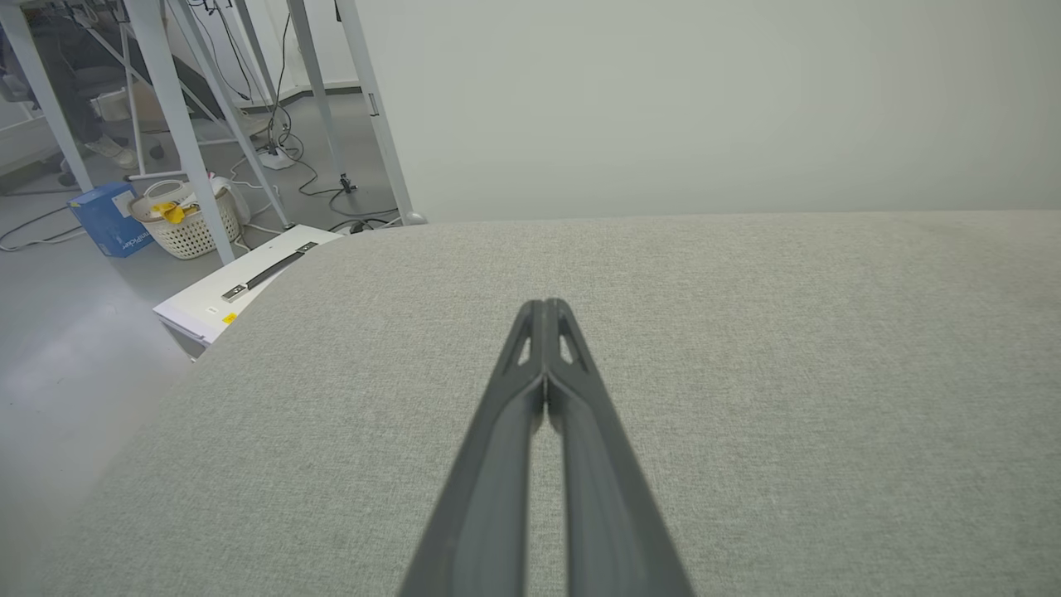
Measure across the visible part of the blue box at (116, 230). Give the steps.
Actual size ≈ 21.9 cm
Opposite edges: (96, 187), (128, 255)
Size in pixels = √((128 - 96)² + (255 - 187)²) = 75 px
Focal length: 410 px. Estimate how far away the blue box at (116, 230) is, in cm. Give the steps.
Distance from the camera = focal length · actual size / size in pixels = 410 · 21.9 / 75 = 119.7 cm
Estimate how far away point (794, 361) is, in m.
0.251
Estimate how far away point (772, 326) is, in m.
0.275
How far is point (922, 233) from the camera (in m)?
0.347
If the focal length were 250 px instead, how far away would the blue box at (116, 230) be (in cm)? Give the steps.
Distance from the camera = focal length · actual size / size in pixels = 250 · 21.9 / 75 = 73.0 cm
